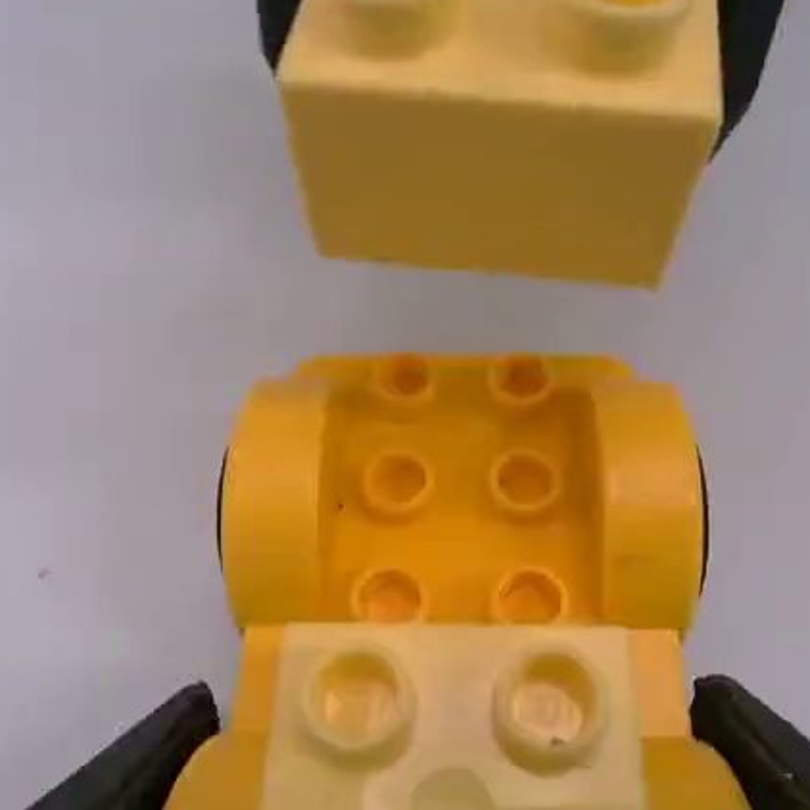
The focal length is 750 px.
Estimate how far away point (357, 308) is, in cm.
14.4
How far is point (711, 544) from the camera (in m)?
0.12
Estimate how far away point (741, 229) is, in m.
0.16
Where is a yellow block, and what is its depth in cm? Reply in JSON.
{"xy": [524, 127], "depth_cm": 5.5}
